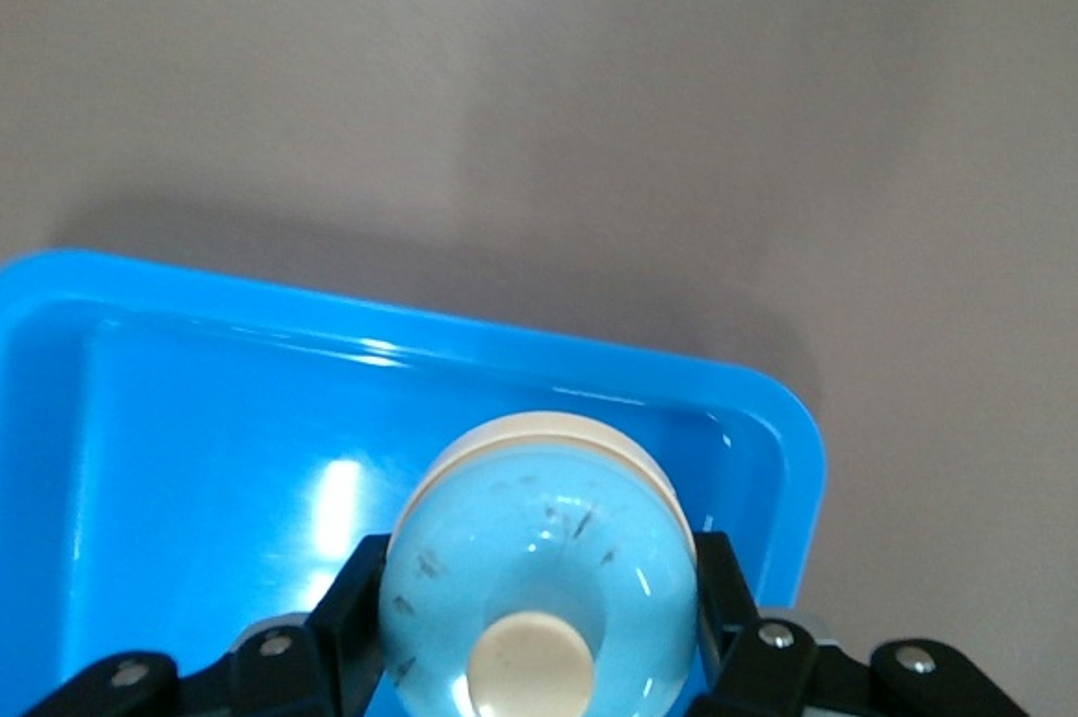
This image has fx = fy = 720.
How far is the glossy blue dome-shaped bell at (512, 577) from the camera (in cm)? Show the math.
True size ≈ 5.5 cm
Edge pixels: (383, 577), (694, 577)
Size in pixels = 694 - 383 = 311 px
Distance = focal length × true size / size in pixels = 720 × 5.5 / 311 = 12.7 cm
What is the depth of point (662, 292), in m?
0.248
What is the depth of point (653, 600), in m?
0.122
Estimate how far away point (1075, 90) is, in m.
0.249
